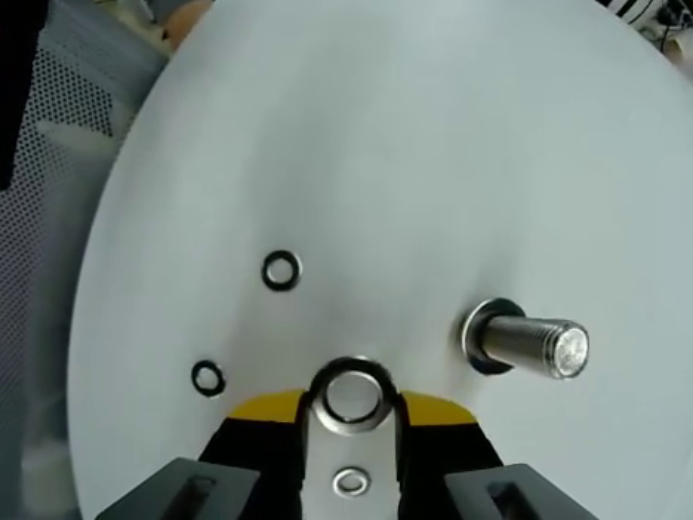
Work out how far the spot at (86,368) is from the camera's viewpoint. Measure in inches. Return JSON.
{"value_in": 5.4}
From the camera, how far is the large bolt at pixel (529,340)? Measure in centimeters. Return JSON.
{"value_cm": 9.0}
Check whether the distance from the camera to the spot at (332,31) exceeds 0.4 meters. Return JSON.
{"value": false}
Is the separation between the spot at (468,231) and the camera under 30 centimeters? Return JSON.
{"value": true}
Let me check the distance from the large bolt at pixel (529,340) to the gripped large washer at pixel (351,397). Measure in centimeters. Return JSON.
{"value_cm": 8.3}
